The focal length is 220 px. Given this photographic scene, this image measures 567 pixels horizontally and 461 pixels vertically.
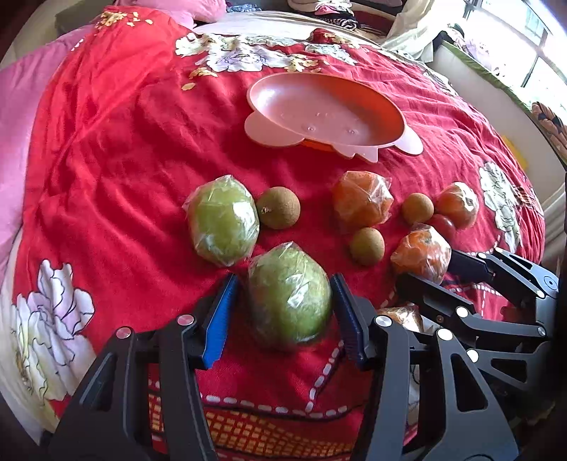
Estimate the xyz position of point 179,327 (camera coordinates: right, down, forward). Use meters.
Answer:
(-0.040, 0.038, 0.070)

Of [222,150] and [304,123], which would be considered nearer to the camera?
[222,150]

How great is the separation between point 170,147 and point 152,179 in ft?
0.10

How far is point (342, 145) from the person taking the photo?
145 millimetres

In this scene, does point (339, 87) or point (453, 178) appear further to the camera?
point (339, 87)

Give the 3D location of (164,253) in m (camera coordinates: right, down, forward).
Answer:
(-0.064, 0.014, 0.105)

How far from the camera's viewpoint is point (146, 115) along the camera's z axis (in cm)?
16.1

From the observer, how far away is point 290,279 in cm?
9.4

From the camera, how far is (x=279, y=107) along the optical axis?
0.604 ft

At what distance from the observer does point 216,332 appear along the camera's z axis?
0.08 metres

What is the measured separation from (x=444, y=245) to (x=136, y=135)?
26.1cm

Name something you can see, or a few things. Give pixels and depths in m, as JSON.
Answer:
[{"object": "wrapped green fruit", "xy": [289, 294], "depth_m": 0.090}, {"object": "pink scalloped plate", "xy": [326, 114], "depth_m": 0.198}]

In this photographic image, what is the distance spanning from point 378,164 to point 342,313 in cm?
13.0

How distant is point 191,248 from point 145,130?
0.427 ft

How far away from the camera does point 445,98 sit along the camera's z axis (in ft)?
0.94

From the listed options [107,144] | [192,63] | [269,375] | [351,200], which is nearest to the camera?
[269,375]

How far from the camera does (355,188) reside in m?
0.12

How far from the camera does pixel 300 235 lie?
0.13 meters
